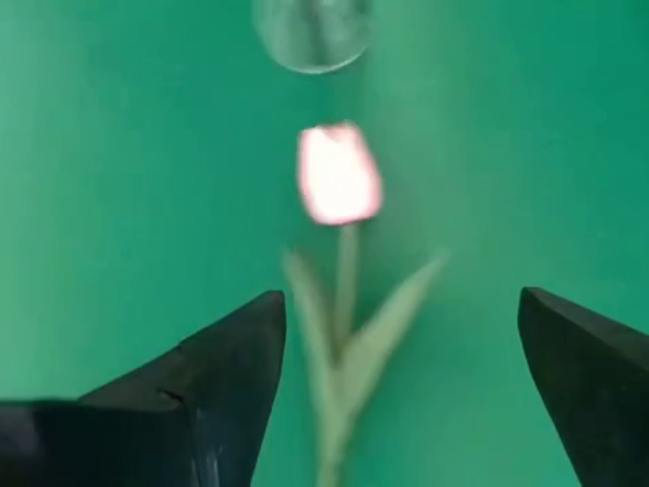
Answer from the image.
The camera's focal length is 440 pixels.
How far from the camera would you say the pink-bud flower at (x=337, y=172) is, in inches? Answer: 7.8
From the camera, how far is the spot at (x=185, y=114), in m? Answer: 0.235
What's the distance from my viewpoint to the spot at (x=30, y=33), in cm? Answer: 25.1
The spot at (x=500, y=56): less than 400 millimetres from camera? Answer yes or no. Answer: Yes.
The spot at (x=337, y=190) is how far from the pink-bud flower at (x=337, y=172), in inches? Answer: 0.3
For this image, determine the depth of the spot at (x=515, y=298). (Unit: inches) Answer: 8.1
